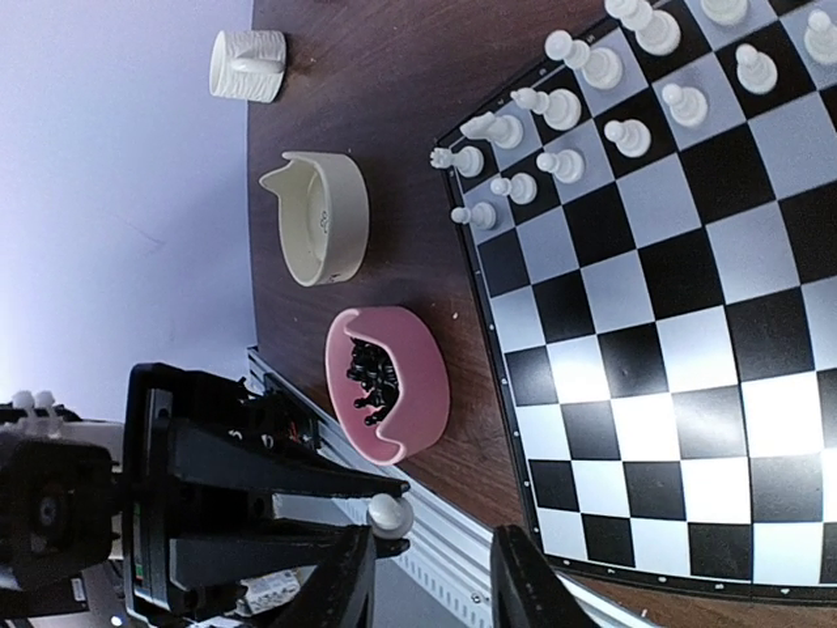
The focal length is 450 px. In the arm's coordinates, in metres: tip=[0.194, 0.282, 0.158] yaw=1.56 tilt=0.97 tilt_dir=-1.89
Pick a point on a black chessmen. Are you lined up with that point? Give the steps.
Black chessmen: at (373, 372)
Where the gripper would land if lowered straight down: (675, 405)
Offset right in the image: about -0.236 m
Offset up in the image: about -0.036 m (as if seen from straight overhead; perspective puts the point's pixel above the landing spot)
Image right, in the arm's axes = (cos(yaw), sin(yaw)) = (cos(1.56), sin(1.56)) = (0.011, 1.000)
Image up, in the arm's axes = (-sin(yaw), cos(yaw)) = (-1.000, 0.011)
Move = offset right * image right + offset up * image up = -0.236 * (0.011, 1.000) + (-0.036) * (-1.000, 0.011) = (0.033, -0.236) m
Target = tip + move = (0.194, 0.282) + (0.033, -0.236) = (0.227, 0.046) m
Distance to move = sqrt(0.033^2 + (-0.236)^2) = 0.238 m
Lined up (within 0.02 m)? 0.238 >= 0.02, so no
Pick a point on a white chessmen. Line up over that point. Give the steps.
White chessmen: at (599, 64)
Where the gripper would land if lowered straight down: (675, 405)
Offset right in the image: about -0.034 m
Offset up in the image: about 0.147 m
Image right, in the arm's axes = (cos(yaw), sin(yaw)) = (cos(1.56), sin(1.56)) = (0.011, 1.000)
Image up, in the arm's axes = (-sin(yaw), cos(yaw)) = (-1.000, 0.011)
Move = offset right * image right + offset up * image up = -0.034 * (0.011, 1.000) + 0.147 * (-1.000, 0.011) = (-0.147, -0.032) m
Target = tip + move = (0.194, 0.282) + (-0.147, -0.032) = (0.047, 0.250) m
Distance to move = sqrt((-0.147)^2 + (-0.032)^2) = 0.150 m
Already lined up (within 0.02 m)? 0.150 >= 0.02, so no
